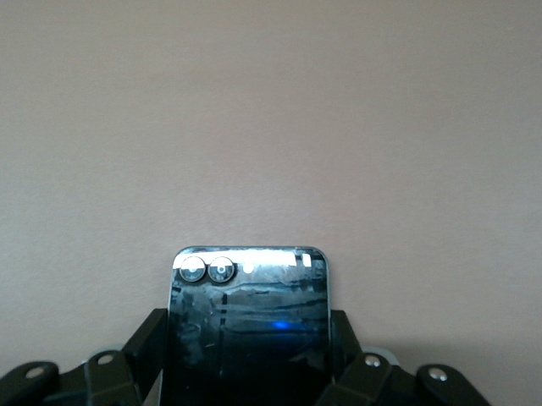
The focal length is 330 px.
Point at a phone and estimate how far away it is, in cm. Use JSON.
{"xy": [249, 340], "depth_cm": 14.0}
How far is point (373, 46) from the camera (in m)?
0.198
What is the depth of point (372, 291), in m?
0.156
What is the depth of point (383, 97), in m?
0.187
